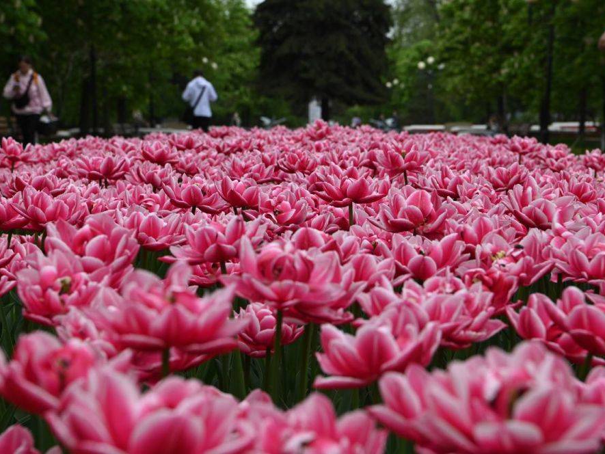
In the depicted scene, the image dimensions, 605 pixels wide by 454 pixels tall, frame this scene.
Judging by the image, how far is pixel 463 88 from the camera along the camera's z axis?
40.0 metres

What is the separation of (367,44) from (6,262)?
4015 cm

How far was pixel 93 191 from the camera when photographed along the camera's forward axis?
3.50m

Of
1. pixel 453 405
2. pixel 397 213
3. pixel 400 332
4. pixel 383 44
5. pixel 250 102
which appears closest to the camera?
pixel 453 405

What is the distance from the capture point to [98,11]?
982 inches

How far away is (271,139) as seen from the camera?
28.4ft

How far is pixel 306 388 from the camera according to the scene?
2012 mm

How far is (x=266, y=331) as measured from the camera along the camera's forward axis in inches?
83.2

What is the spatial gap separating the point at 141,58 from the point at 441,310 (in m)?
30.9

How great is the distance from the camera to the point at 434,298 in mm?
1514

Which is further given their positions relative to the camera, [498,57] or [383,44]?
[383,44]

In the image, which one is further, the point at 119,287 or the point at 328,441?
the point at 119,287

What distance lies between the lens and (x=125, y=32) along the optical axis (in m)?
27.1

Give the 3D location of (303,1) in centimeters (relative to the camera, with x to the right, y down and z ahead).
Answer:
(8, -1319, 4009)

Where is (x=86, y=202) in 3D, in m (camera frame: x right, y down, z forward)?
(-0.94, -0.11, 3.01)

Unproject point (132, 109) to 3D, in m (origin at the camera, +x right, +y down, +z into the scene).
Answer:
(-9.64, -6.70, 39.11)

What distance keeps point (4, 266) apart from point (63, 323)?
3.18ft

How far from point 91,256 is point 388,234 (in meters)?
1.19

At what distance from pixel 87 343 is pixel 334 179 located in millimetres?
1955

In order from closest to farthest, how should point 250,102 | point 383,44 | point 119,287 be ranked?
1. point 119,287
2. point 383,44
3. point 250,102

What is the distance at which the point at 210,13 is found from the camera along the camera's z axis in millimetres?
36105

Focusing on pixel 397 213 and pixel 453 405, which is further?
pixel 397 213

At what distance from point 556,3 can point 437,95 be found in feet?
146
